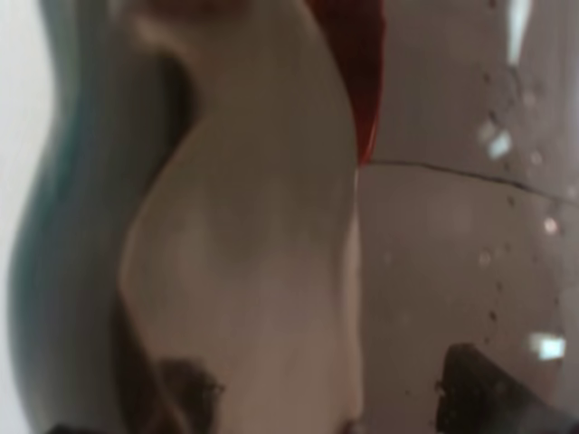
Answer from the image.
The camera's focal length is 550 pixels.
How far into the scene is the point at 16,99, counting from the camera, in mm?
207 millimeters

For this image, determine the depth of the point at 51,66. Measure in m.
0.217 meters

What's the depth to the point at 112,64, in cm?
23.6 centimeters

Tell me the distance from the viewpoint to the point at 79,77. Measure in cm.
22.9 centimeters

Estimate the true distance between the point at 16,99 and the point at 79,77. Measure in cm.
2.9 centimeters

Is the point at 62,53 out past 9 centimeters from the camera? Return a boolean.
true

